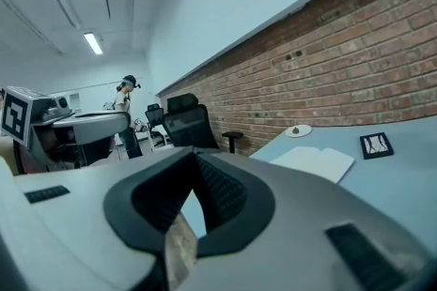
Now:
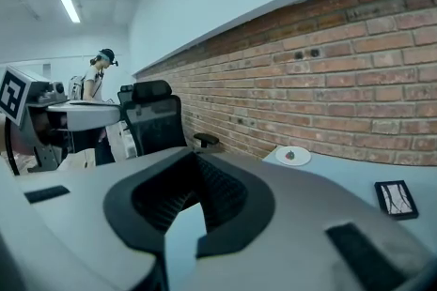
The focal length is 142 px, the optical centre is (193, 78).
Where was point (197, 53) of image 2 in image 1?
[214, 67]
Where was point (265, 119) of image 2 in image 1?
[275, 109]
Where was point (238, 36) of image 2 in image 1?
[243, 49]
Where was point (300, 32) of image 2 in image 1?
[286, 40]
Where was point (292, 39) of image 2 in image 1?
[282, 46]
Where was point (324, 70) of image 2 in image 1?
[308, 64]
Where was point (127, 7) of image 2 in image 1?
[142, 35]
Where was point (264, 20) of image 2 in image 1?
[260, 35]
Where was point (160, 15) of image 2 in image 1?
[177, 40]
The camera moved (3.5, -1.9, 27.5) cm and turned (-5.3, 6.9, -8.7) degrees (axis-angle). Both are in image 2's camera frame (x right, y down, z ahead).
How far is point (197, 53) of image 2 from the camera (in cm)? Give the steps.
In image 1: (214, 67)
Lens distortion: small
Without the rotation = (214, 67) rotated by (5.3, -6.9, 8.7) degrees = (199, 56)
Shift in y = 56 − 53 = 3 px, too small to triangulate
Estimated depth ≈ 119.3 cm
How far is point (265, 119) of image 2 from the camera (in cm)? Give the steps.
In image 1: (275, 109)
Lens distortion: too large to triangulate
Estimated depth ≈ 69.8 cm
